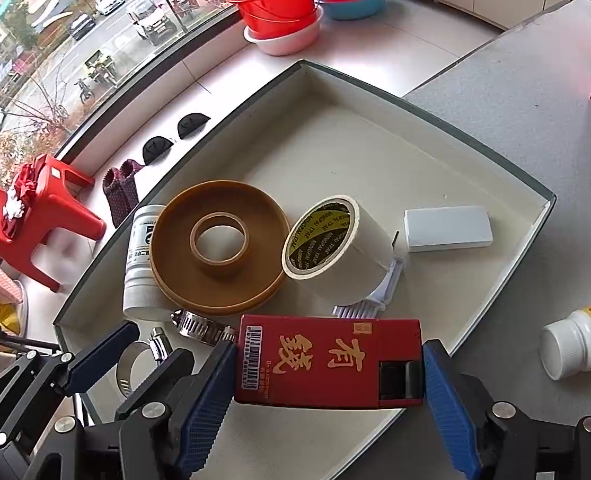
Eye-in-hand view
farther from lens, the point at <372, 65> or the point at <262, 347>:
The point at <372, 65>.
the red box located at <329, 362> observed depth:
10.7 cm.
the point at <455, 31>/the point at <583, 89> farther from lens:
The point at <455, 31>.
